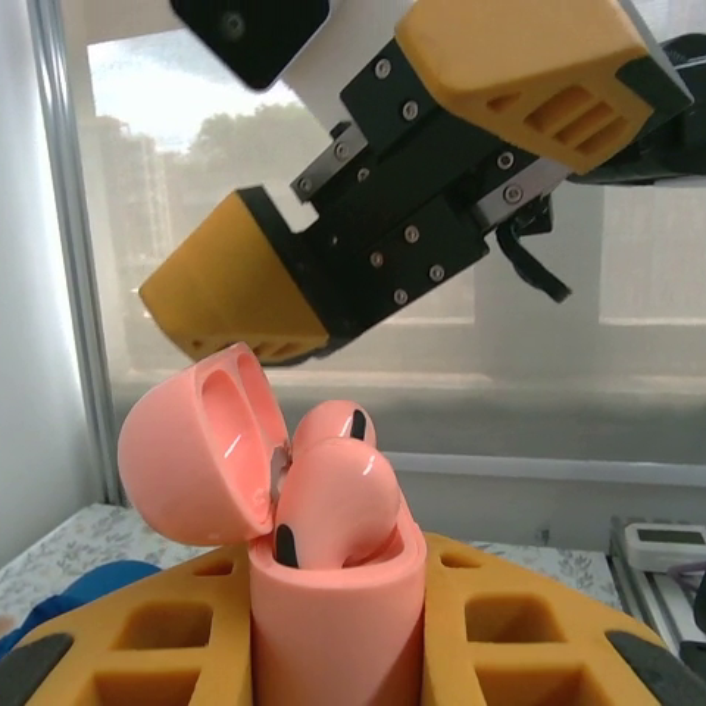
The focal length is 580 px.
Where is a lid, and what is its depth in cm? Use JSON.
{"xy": [202, 440], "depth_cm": 6.5}
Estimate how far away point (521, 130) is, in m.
0.105
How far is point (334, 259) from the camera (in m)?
0.203
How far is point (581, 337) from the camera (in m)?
0.746
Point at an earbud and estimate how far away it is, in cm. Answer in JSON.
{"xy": [339, 500], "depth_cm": 6.6}
